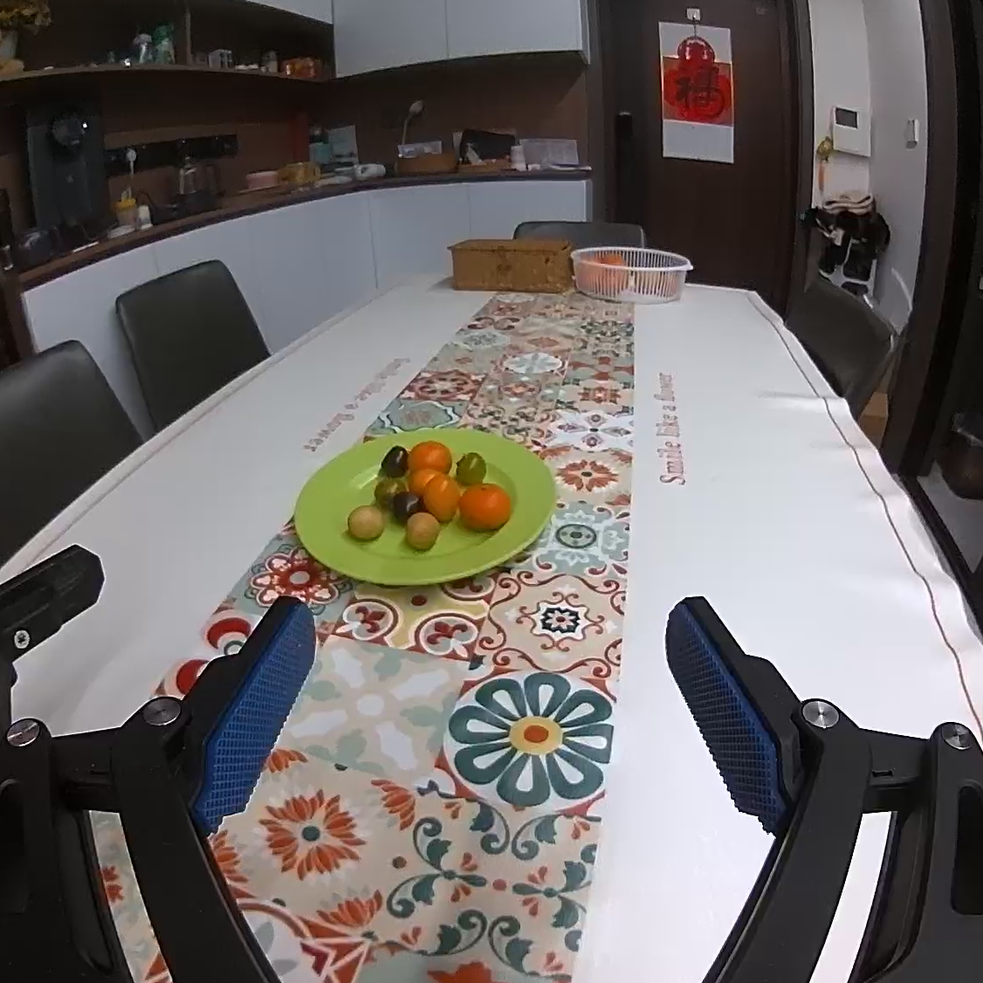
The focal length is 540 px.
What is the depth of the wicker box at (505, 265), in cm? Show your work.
True size ≈ 25.7 cm
Edge pixels: (453, 265), (570, 265)
Size in the image = 570 - 453 = 117 px
Distance = focal length * true size / size in the image = 540 * 25.7 / 117 = 118.6 cm
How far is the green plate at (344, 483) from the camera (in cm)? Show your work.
True size ≈ 21.8 cm
Edge pixels: (296, 529), (555, 485)
Size in the image = sqrt((555 - 296)^2 + (529 - 485)^2) = 263 px
Distance = focal length * true size / size in the image = 540 * 21.8 / 263 = 44.8 cm
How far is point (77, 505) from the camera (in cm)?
47.8
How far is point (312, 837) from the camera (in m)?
0.214
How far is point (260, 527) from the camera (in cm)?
44.8
